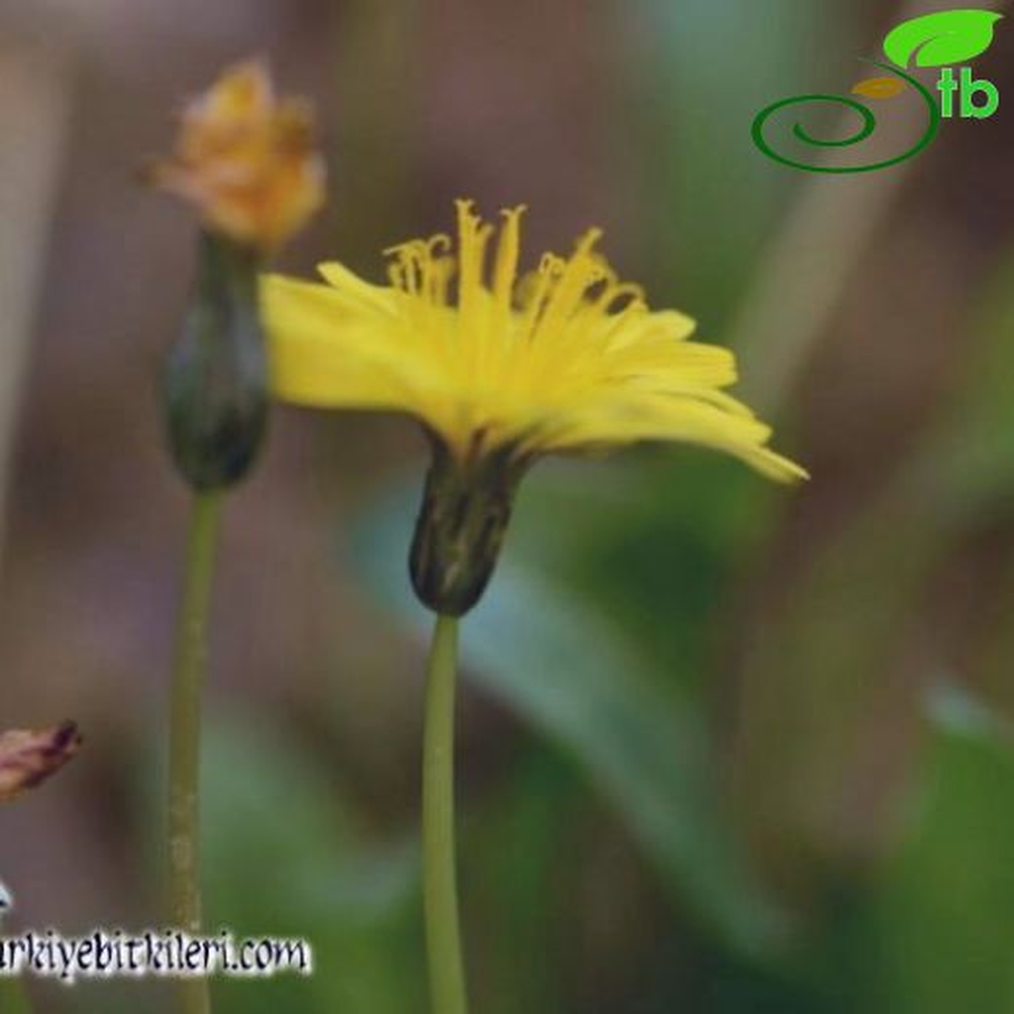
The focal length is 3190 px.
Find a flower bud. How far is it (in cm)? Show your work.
Location: (219, 371)
Edge pixels: (209, 490), (227, 240)
Size in pixels = √((227 − 209)² + (490 − 240)²) = 251 px
Physical size ≈ 1.1 cm
Depth = focal length × physical size ÷ size in pixels = 3190 × 1.1 ÷ 251 = 14.0 cm
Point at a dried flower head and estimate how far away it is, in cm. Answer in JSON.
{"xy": [246, 160], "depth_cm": 13.9}
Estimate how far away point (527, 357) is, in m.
0.162
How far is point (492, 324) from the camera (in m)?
0.162
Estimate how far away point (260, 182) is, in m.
0.139
